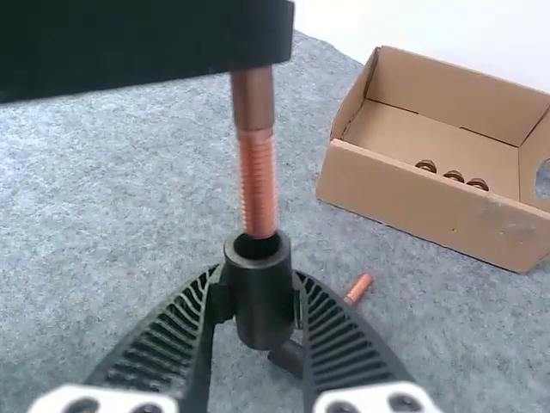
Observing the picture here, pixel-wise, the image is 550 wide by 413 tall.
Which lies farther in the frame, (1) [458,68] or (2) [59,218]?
(1) [458,68]

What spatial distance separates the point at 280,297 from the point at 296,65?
43.5 cm

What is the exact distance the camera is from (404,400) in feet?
0.245

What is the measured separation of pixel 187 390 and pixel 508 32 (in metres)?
0.476

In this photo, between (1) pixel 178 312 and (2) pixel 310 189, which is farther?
(2) pixel 310 189

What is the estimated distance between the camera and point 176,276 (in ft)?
0.945

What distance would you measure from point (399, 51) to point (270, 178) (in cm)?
37.7

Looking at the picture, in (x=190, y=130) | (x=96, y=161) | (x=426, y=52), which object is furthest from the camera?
(x=426, y=52)

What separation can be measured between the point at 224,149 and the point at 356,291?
0.616ft

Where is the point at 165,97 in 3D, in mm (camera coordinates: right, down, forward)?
(-128, -118, 421)

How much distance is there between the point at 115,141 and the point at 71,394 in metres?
0.337

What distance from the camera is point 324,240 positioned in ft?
1.067

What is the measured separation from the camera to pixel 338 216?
1.131 ft

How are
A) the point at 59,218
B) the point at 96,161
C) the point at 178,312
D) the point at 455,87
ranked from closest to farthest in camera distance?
the point at 178,312, the point at 59,218, the point at 96,161, the point at 455,87

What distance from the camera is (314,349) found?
91 mm

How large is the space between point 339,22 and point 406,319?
0.404 metres

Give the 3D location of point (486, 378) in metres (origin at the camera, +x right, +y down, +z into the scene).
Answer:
(0.140, 0.118, 0.268)

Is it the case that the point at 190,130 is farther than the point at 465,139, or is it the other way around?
the point at 465,139

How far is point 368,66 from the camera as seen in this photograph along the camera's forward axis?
1.333ft

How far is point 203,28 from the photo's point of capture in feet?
0.281

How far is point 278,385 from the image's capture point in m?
0.249

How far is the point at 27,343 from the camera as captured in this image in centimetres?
24.5

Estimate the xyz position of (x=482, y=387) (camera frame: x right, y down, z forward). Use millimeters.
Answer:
(135, 122, 263)
